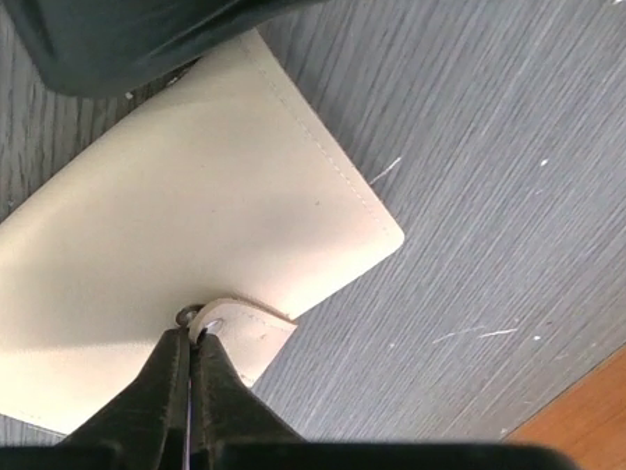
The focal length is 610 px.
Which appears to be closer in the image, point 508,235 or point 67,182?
point 67,182

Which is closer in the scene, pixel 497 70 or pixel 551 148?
pixel 497 70

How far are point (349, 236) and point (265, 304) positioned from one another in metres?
0.027

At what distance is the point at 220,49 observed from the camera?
107mm

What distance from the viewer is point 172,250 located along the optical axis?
0.419 feet

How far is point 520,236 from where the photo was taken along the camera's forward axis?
0.202 meters

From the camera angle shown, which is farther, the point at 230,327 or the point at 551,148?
the point at 551,148

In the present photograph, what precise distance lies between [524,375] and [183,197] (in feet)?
0.698

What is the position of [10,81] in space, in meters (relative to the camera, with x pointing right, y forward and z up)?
(-0.054, 0.101, 0.028)

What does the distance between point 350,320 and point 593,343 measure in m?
0.139

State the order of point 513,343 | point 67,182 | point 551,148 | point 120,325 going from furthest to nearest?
point 513,343 > point 551,148 > point 120,325 > point 67,182

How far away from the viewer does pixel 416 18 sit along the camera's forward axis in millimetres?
130

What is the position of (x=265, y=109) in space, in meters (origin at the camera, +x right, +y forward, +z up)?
(-0.009, 0.114, 0.023)

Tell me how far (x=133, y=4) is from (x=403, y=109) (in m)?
0.083

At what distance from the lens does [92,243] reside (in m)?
0.118

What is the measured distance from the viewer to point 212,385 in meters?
0.099

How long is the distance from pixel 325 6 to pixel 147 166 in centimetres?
4.5

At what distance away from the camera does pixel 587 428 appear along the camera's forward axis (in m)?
0.303

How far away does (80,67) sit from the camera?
85 millimetres

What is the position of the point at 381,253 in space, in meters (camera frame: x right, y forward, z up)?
(0.016, 0.156, -0.005)

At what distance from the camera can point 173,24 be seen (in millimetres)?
77

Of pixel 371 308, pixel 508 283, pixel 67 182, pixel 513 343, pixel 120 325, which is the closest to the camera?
pixel 67 182

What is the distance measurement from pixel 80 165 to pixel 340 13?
0.058 meters
